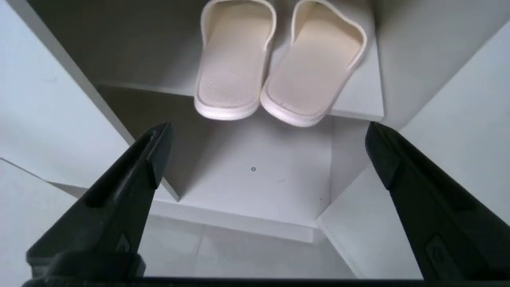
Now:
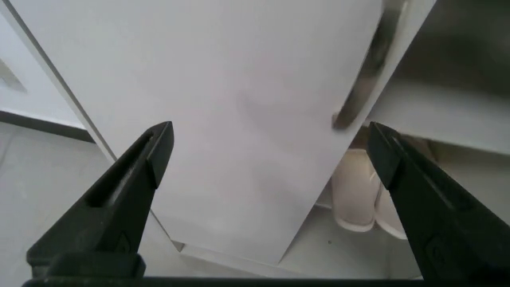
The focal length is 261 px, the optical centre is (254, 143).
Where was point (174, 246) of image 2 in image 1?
hidden
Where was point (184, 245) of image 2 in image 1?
hidden
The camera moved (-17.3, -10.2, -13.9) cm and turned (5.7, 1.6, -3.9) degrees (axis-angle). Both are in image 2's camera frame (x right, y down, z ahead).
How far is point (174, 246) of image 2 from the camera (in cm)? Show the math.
Same point in image 1: hidden, so can't triangulate
Estimated depth ≈ 60.4 cm
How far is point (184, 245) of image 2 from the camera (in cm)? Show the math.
Same point in image 1: hidden, so can't triangulate
Estimated depth ≈ 60.8 cm
